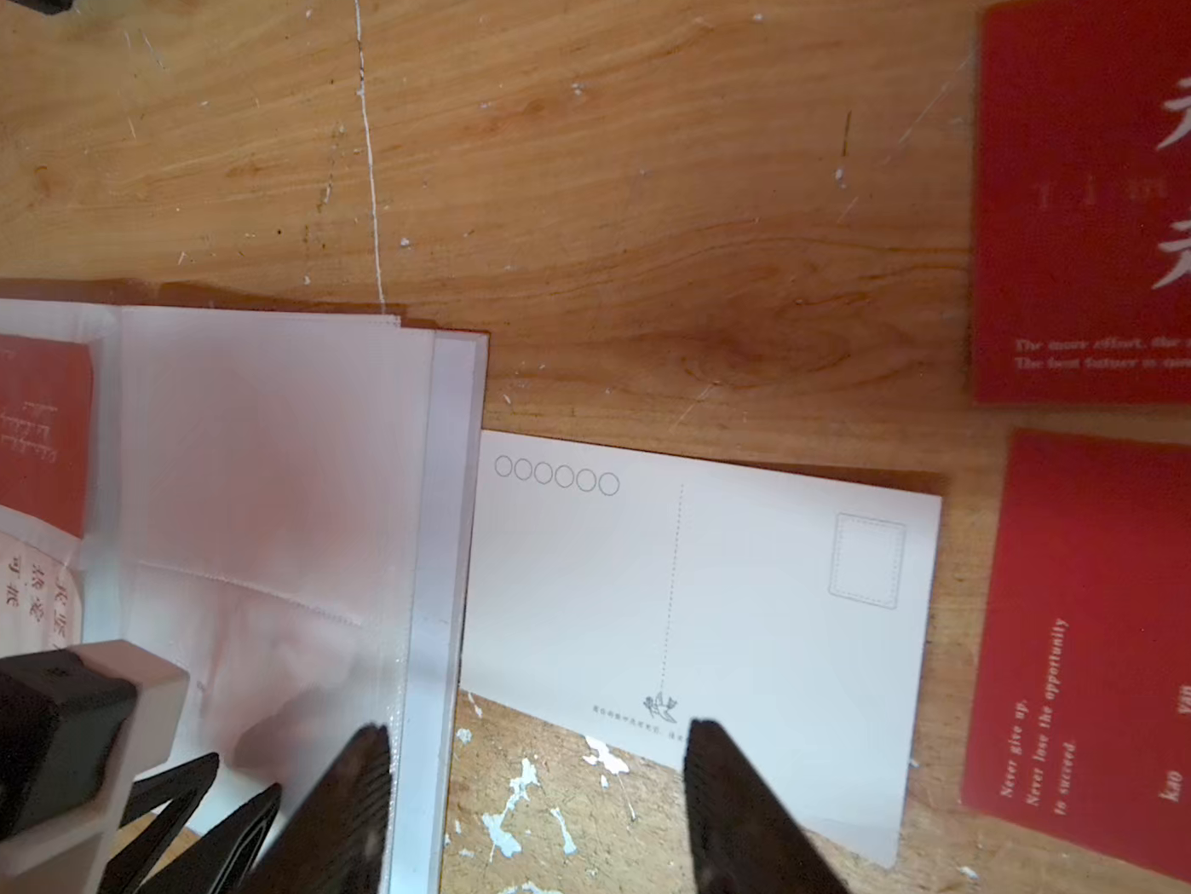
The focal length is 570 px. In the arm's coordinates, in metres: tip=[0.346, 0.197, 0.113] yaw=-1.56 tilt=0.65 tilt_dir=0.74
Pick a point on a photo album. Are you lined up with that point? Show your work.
Photo album: pixel (271, 462)
Spot straight below the gripper: (682, 607)
Error right in the picture ≈ -0.183 m
Error up in the picture ≈ 0.038 m
Picture right, in the arm's axes = (cos(yaw), sin(yaw)) = (cos(-1.56), sin(-1.56)) = (0.011, -1.000)
Picture up, in the arm's axes = (-sin(yaw), cos(yaw)) = (1.000, 0.011)
Move = error right × picture right + error up × picture up = -0.183 × (0.011, -1.000) + 0.038 × (1.000, 0.011) = (0.036, 0.183) m
Goal = tip + move = (0.346, 0.197) + (0.036, 0.183) = (0.382, 0.380) m
Length of the move = √(0.036² + 0.183²) = 0.187 m
Lined up (within 0.02 m)? 0.187 ≥ 0.02, so no
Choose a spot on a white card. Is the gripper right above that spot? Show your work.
White card: pixel (714, 622)
Spot straight below the gripper: (682, 607)
Error right in the picture ≈ 0.009 m
Error up in the picture ≈ -0.003 m
Picture right, in the arm's axes = (cos(yaw), sin(yaw)) = (cos(-1.56), sin(-1.56)) = (0.011, -1.000)
Picture up, in the arm's axes = (-sin(yaw), cos(yaw)) = (1.000, 0.011)
Move = error right × picture right + error up × picture up = 0.009 × (0.011, -1.000) + (-0.003) × (1.000, 0.011) = (-0.003, -0.009) m
Goal = tip + move = (0.346, 0.197) + (-0.003, -0.009) = (0.343, 0.188) m
Length of the move = √((-0.003)² + (-0.009)²) = 0.009 m
Lined up (within 0.02 m)? 0.009 < 0.02, so yes
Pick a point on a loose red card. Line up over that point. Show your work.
Loose red card: pixel (1174, 639)
Spot straight below the gripper: (682, 607)
Error right in the picture ≈ 0.112 m
Error up in the picture ≈ 0.007 m (measured in the arm's xy plane; from this camera angle, the point appears below the landing spot)
Picture right, in the arm's axes = (cos(yaw), sin(yaw)) = (cos(-1.56), sin(-1.56)) = (0.011, -1.000)
Picture up, in the arm's axes = (-sin(yaw), cos(yaw)) = (1.000, 0.011)
Move = error right × picture right + error up × picture up = 0.112 × (0.011, -1.000) + 0.007 × (1.000, 0.011) = (0.008, -0.112) m
Goal = tip + move = (0.346, 0.197) + (0.008, -0.112) = (0.354, 0.085) m
Length of the move = √(0.008² + (-0.112)²) = 0.112 m
Lined up already (within 0.02 m)? 0.112 ≥ 0.02, so no
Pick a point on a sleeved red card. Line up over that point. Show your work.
Sleeved red card: pixel (28, 426)
Spot straight below the gripper: (682, 607)
Error right in the picture ≈ -0.363 m
Error up in the picture ≈ 0.052 m
Picture right, in the arm's axes = (cos(yaw), sin(yaw)) = (cos(-1.56), sin(-1.56)) = (0.011, -1.000)
Picture up, in the arm's axes = (-sin(yaw), cos(yaw)) = (1.000, 0.011)
Move = error right × picture right + error up × picture up = -0.363 × (0.011, -1.000) + 0.052 × (1.000, 0.011) = (0.048, 0.364) m
Goal = tip + move = (0.346, 0.197) + (0.048, 0.364) = (0.394, 0.561) m
Length of the move = √(0.048² + 0.364²) = 0.367 m
Lined up already (within 0.02 m)? 0.367 ≥ 0.02, so no
